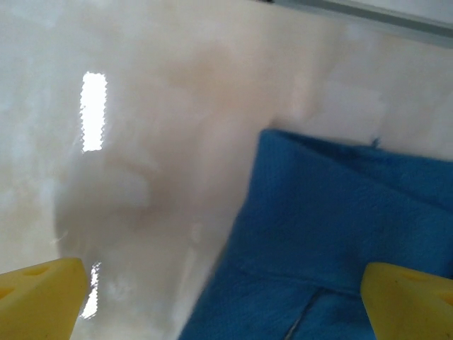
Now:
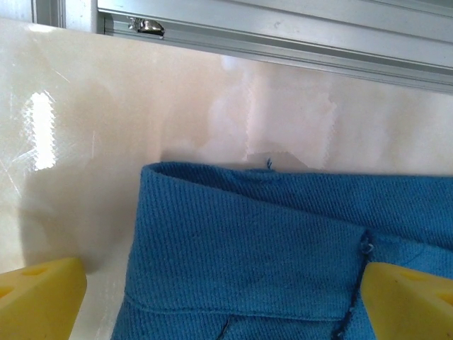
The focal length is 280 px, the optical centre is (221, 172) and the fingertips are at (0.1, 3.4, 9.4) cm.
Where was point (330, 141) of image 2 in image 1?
[442, 126]
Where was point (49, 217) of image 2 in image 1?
[155, 173]
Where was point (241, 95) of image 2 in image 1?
[360, 67]
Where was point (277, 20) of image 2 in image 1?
out of view
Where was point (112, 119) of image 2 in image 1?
[229, 81]
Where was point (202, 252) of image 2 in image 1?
[311, 221]
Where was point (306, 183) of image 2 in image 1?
[414, 167]
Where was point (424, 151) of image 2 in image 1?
out of view
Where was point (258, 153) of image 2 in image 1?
[365, 131]
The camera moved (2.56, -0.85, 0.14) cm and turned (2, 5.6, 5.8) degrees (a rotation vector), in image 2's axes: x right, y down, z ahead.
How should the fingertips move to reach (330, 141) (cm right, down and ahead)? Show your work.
In image 1: (442, 126)
Lens distortion: small
Without the rotation = (442, 126) rotated by (-2, -5.6, -5.8) degrees = (395, 120)
Shift in x = 395 - 330 = 65 px
Pixels from centre = 395 - 221 = 174 px
Depth = (focal length · move right - pixels from centre · move ahead) / shift = (280 · 2.56 - 174 · 0.14) / 65 = (716.8 - 24.36) / 65 = 692.44 / 65 = 10.7 cm
Right of the camera = (x - centre x) · depth / focal length = (330 - 221) · 10.7 / 280 = 4.2 cm
Down from the camera = (y - centre y) · depth / focal length = (141 - 172) · 10.7 / 280 = -1.2 cm
From the fingertips = (right, down, depth) - fingertips = (4.2, -1.2, 10.7) - (0.1, 3.4, 9.4) = (4.1, -4.6, 1.3) cm
Between the fingers? no
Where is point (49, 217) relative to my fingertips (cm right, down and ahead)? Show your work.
In image 1: (155, 173)
Lens distortion: small
Without the rotation = (155, 173) rotated by (-2, -5.6, -5.8) degrees = (126, 191)
Shift in x = 126 - 49 = 77 px
Pixels from centre = 126 - 221 = -95 px
Depth = (focal length · move right - pixels from centre · move ahead) / shift = (280 · 2.56 - (-95) · 0.14) / 77 = (716.8 - (-13.3)) / 77 = 730.1 / 77 = 9.5 cm
Right of the camera = (x - centre x) · depth / focal length = (49 - 221) · 9.5 / 280 = -5.8 cm
Down from the camera = (y - centre y) · depth / focal length = (217 - 172) · 9.5 / 280 = 1.5 cm
From the fingertips = (right, down, depth) - fingertips = (-5.8, 1.5, 9.5) - (0.1, 3.4, 9.4) = (-5.9, -1.9, 0.1) cm
Between the fingers? no
